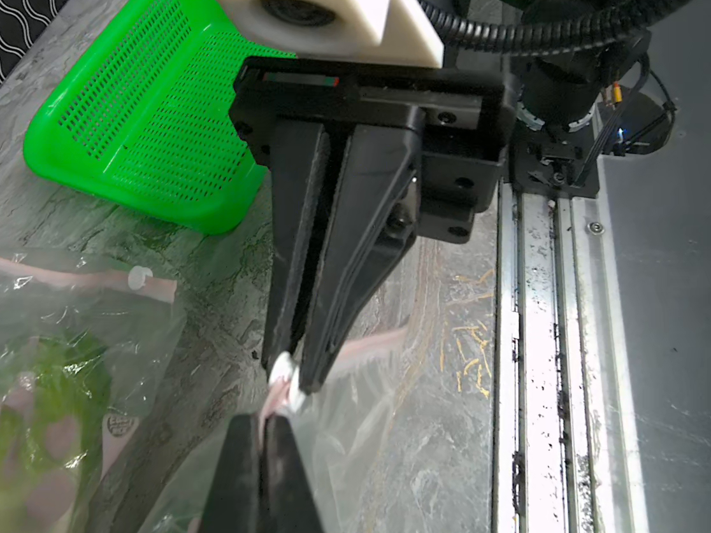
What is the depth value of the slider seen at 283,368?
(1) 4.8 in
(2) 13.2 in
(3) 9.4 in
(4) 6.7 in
1

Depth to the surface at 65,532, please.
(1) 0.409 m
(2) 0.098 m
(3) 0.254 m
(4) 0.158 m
3

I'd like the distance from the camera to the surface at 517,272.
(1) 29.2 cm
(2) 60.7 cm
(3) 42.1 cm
3

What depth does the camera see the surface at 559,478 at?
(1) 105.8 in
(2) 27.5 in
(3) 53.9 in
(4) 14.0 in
4

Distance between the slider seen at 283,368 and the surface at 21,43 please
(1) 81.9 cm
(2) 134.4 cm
1

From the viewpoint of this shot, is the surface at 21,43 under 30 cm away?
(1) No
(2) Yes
1

